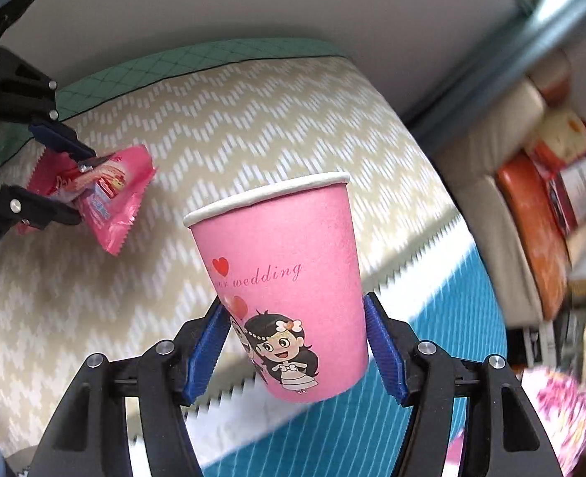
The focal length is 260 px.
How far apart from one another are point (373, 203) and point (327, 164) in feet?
0.197

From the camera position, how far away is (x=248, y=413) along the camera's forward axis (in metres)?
0.150

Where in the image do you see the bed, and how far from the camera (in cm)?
[260, 124], 23.3 cm

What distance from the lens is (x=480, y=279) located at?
0.266m

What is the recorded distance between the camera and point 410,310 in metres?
0.218

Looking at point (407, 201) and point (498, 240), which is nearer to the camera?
point (407, 201)

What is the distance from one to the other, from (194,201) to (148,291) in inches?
3.04

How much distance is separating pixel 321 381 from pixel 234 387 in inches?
3.75

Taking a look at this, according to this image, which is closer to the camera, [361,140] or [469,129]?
[361,140]

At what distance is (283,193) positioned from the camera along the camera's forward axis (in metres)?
0.075

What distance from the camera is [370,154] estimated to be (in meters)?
0.266

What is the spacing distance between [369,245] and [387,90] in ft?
1.987

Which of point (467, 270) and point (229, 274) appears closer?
point (229, 274)

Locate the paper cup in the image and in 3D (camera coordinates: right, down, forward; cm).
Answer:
[285, 282], at (-0.3, 1.4, 8.1)

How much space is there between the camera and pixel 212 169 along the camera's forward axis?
0.202m

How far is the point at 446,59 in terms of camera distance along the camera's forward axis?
0.528m

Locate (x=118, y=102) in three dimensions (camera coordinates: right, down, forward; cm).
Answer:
(-18.3, -14.1, 19.2)

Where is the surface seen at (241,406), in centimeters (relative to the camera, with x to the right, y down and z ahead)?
(-3.7, 11.9, 15.1)

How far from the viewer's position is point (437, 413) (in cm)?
4.5
